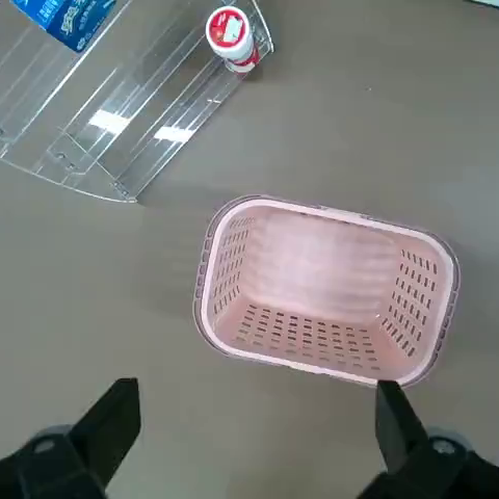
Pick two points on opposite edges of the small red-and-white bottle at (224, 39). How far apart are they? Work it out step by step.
Real size ~ 5.6 cm
Opposite edges: (208, 42), (253, 36)
Apparent size = sqrt((253 - 208)**2 + (42 - 36)**2) = 45 px
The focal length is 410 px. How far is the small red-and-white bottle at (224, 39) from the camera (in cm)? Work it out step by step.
Depth = focal length * real size / apparent size = 410 * 5.6 / 45 = 51.0 cm
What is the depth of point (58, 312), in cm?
67.7
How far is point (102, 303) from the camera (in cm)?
67.1
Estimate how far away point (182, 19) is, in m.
0.590
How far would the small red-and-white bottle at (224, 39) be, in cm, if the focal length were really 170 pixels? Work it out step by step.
Depth = focal length * real size / apparent size = 170 * 5.6 / 45 = 21.2 cm
